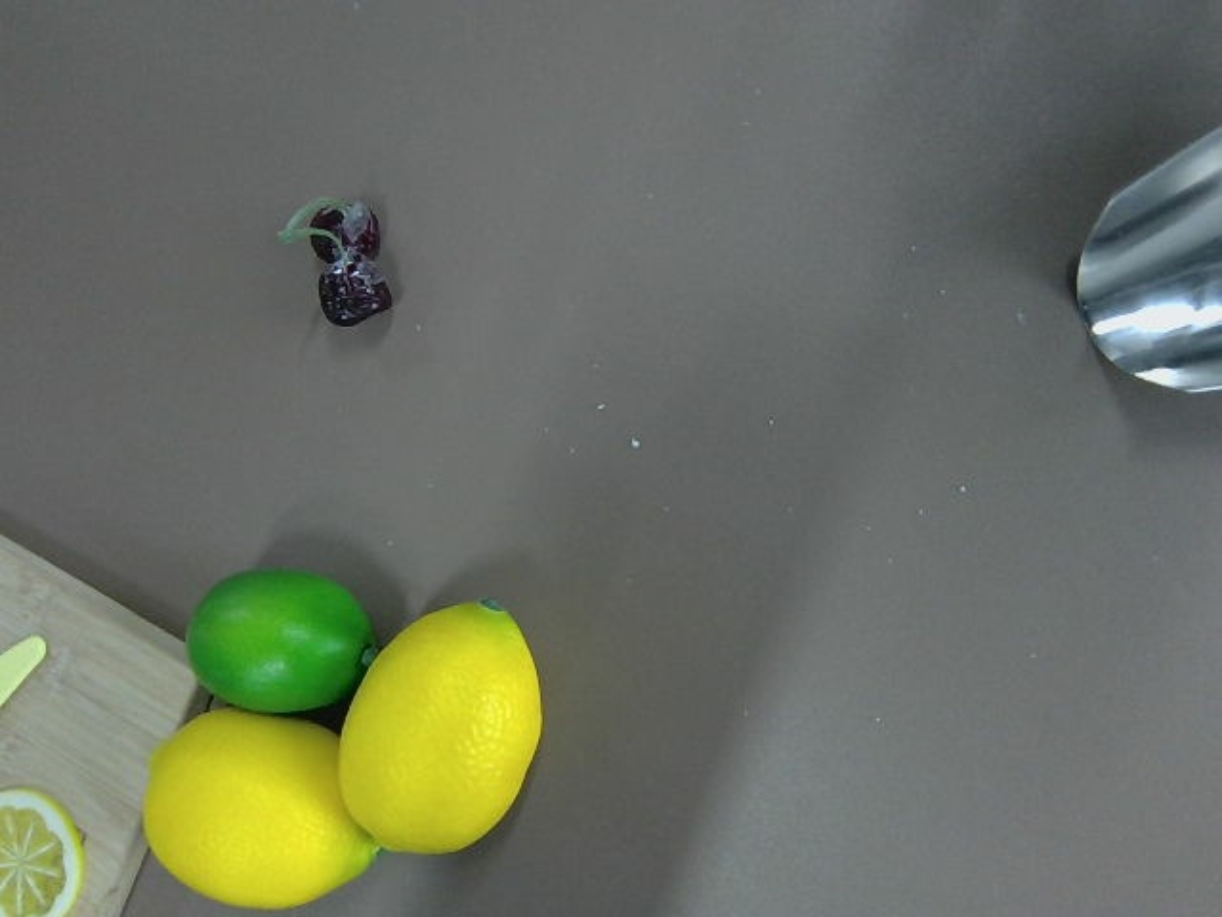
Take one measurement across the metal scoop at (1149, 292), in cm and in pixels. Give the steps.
Actual span ≈ 6.8 cm
Edges: (1149, 172), (1149, 381)
Apparent span = 381 - 172 = 209 px
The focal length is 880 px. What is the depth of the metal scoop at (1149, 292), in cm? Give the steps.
Depth = focal length × actual span / apparent span = 880 × 6.8 / 209 = 28.6 cm
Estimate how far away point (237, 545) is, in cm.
37.0
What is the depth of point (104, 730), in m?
0.361
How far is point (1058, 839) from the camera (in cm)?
29.9
